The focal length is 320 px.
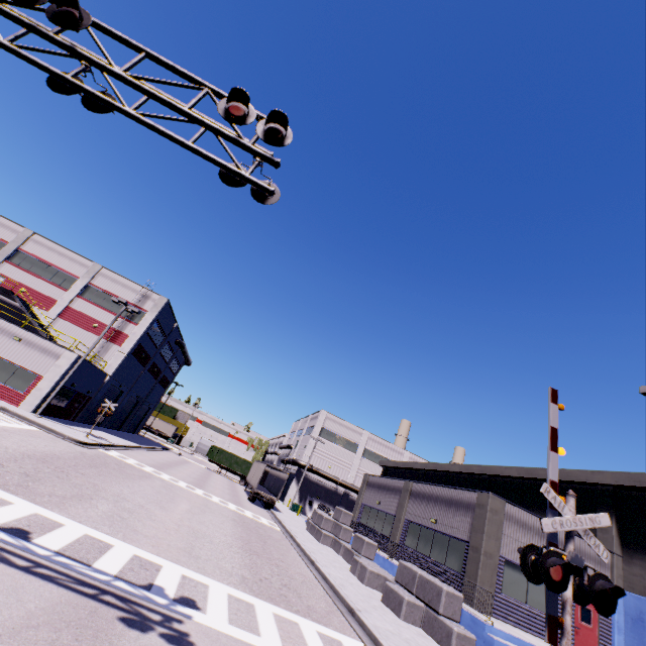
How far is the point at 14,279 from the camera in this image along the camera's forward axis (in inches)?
1329

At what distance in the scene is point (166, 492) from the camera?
62.6ft

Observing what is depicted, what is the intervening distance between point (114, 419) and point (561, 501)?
4728 cm

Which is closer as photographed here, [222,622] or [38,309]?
[222,622]

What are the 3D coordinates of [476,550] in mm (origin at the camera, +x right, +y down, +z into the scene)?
(7595, 11231, 15938)

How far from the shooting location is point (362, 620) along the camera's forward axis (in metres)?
11.2

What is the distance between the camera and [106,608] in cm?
604

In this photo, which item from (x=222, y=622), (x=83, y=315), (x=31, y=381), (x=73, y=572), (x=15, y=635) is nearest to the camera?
(x=15, y=635)

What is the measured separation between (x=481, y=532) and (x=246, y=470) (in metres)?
43.1

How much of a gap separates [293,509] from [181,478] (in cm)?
2083

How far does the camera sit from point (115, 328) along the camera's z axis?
34.3 meters

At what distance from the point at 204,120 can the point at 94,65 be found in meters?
2.23

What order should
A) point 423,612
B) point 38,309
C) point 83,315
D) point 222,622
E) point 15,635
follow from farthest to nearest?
point 83,315, point 38,309, point 423,612, point 222,622, point 15,635

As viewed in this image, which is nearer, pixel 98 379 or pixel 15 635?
pixel 15 635

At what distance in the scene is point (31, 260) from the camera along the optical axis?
3497cm

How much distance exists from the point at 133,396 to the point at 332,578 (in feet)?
123

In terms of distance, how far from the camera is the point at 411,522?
72.5 feet

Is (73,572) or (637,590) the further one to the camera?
(637,590)

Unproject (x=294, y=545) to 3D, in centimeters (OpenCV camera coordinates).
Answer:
(-182, 1408, 2044)

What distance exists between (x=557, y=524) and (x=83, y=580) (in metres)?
10.0

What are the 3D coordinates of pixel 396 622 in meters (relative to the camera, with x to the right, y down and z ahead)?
(2.92, 11.93, 12.88)

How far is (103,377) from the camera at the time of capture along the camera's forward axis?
1255 inches

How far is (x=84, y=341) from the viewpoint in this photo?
33.4 meters
